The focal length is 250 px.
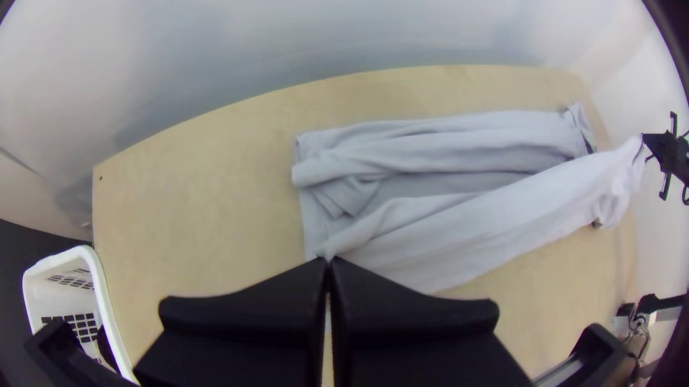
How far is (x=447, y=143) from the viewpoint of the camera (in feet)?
0.786

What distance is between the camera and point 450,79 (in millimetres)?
310

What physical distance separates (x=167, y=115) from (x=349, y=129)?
37.4cm

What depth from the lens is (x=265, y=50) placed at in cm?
34.7

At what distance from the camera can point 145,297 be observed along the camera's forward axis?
22.1cm

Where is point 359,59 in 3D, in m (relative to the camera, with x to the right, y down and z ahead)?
(0.064, -0.271, 0.427)

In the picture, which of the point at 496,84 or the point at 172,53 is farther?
the point at 496,84

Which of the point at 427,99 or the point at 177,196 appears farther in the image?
the point at 427,99

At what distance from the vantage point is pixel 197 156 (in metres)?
0.266

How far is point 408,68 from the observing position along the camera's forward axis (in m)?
0.311

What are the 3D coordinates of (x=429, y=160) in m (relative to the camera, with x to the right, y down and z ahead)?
(0.106, -0.040, 0.240)

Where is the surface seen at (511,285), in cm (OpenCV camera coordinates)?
(23.6, 11.2, 23.7)

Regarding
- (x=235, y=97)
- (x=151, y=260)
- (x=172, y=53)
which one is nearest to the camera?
(x=151, y=260)

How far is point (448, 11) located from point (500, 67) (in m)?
0.145

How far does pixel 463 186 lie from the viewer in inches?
9.58

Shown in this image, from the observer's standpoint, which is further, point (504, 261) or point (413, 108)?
point (413, 108)

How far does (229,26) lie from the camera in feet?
0.914

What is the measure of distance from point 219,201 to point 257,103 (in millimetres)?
131

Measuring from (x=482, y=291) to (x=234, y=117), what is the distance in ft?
1.209

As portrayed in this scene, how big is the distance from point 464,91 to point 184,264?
43.9 centimetres

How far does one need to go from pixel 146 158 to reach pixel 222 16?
22.5 centimetres

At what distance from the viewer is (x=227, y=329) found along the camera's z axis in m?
0.040

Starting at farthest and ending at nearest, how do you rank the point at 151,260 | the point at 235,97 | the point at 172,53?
the point at 235,97 → the point at 172,53 → the point at 151,260
